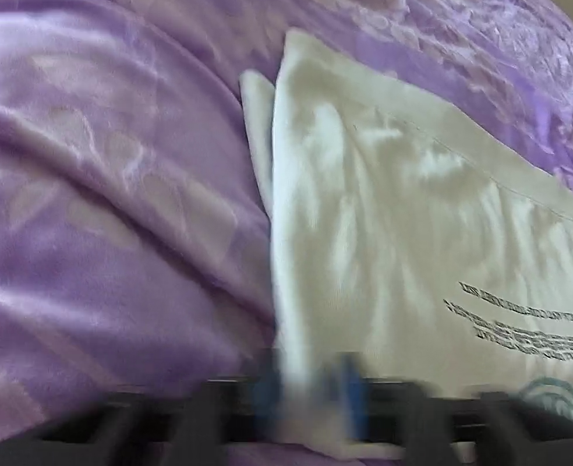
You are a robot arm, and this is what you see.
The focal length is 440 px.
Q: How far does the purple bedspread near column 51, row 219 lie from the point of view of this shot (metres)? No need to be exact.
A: The purple bedspread near column 51, row 219 sits about 0.13 metres away.
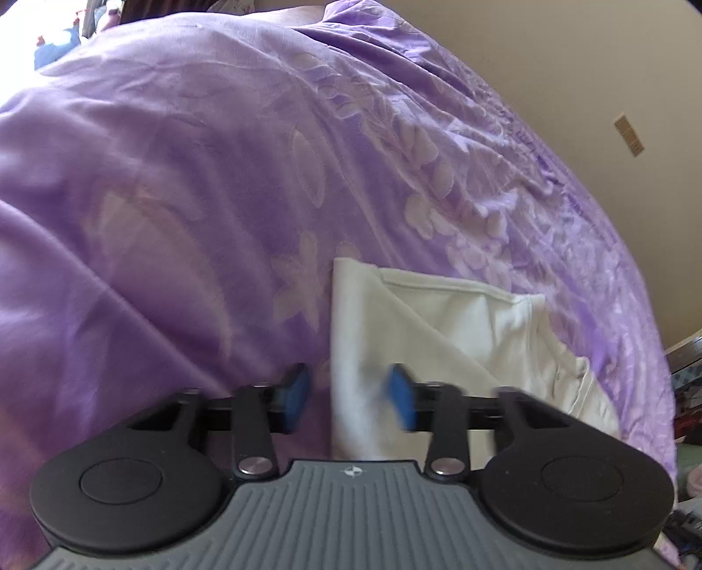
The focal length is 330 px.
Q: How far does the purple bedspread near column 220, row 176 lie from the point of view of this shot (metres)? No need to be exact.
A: The purple bedspread near column 220, row 176 sits about 0.14 metres away.
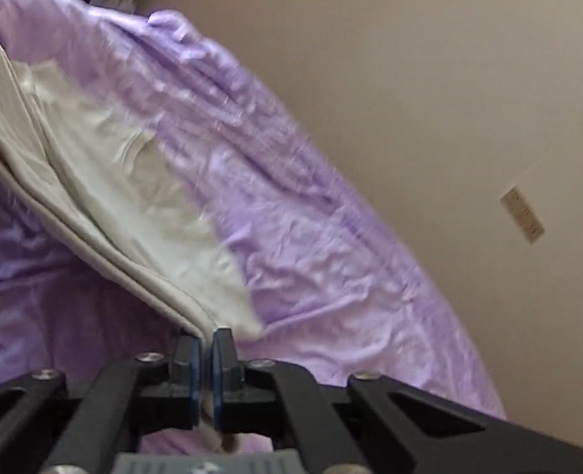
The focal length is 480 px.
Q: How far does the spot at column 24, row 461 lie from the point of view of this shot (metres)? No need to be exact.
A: The spot at column 24, row 461 sits about 0.06 metres away.
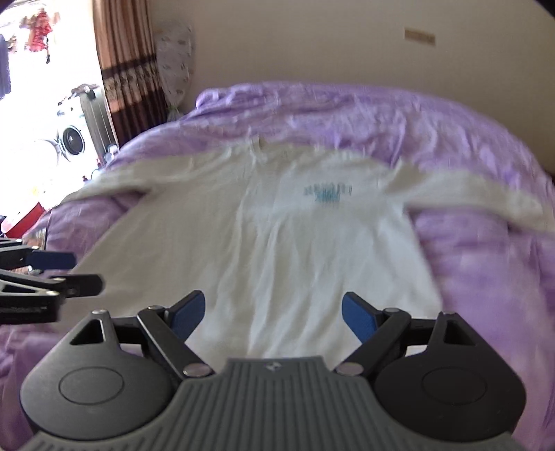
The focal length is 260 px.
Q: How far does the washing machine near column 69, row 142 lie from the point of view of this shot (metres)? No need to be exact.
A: The washing machine near column 69, row 142 sits about 1.72 metres away.
